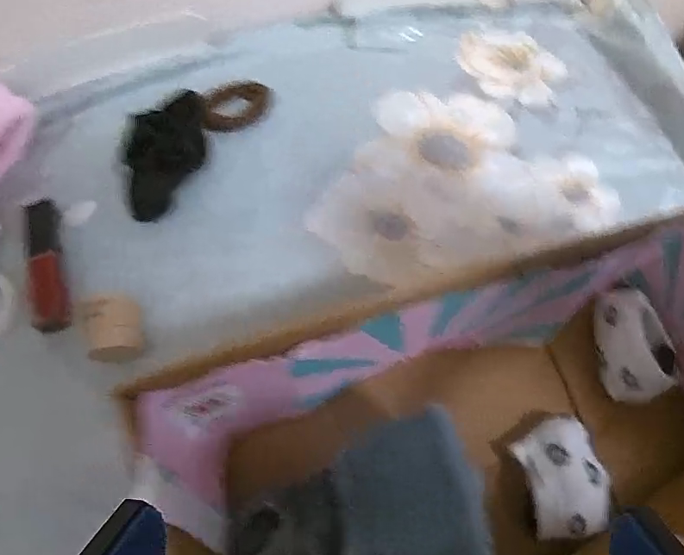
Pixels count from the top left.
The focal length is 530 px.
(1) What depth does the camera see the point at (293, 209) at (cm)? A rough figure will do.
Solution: 35
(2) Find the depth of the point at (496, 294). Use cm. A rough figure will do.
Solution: 25
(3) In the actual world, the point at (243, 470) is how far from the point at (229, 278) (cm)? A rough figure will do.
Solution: 12
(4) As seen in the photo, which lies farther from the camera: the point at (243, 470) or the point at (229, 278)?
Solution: point at (229, 278)
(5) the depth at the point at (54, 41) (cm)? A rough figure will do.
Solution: 33
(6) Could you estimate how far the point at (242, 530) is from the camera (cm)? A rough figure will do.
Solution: 22
